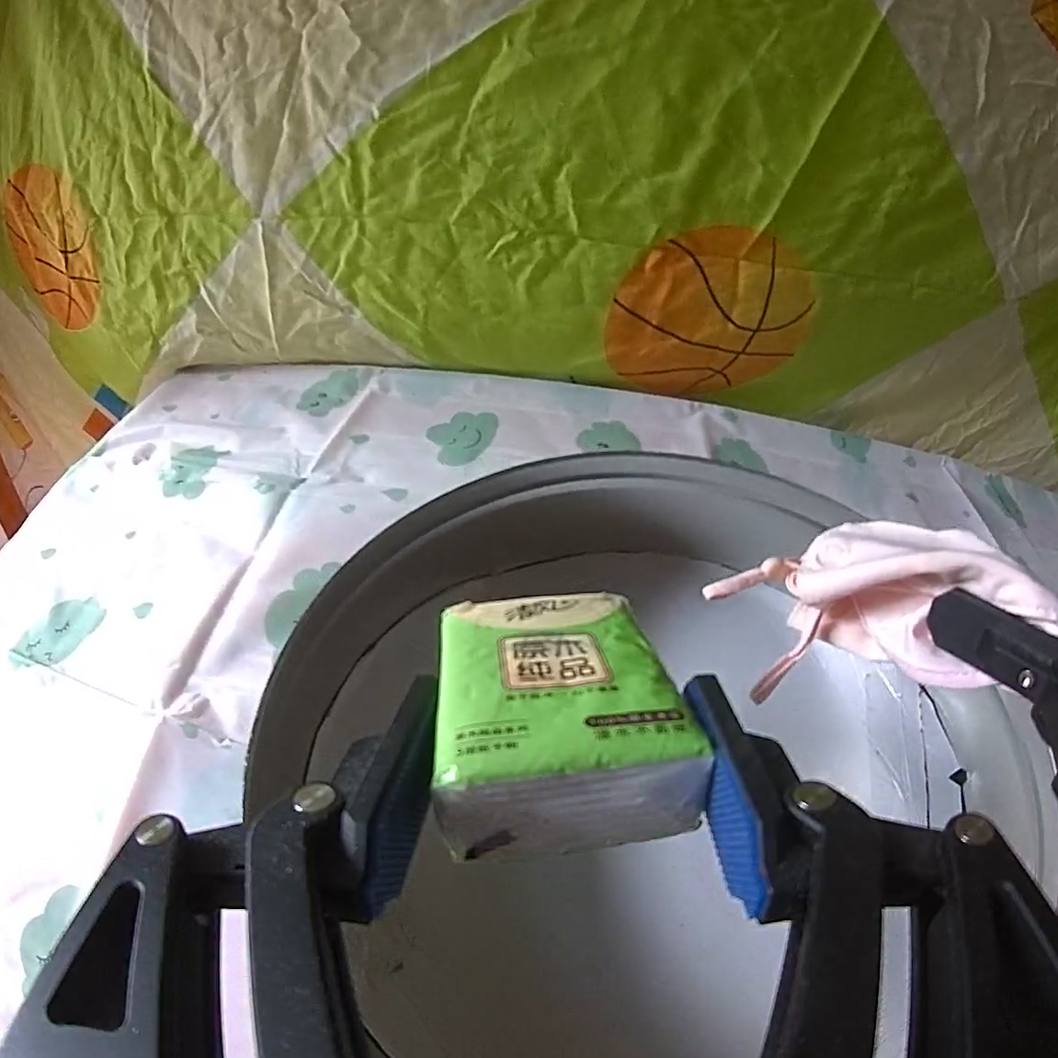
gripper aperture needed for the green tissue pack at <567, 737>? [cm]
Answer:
approx. 4.7cm
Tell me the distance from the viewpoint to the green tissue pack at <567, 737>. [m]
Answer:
approx. 0.092m
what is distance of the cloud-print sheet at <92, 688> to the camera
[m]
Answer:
approx. 0.181m
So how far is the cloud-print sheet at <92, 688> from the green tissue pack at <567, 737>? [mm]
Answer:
approx. 233mm
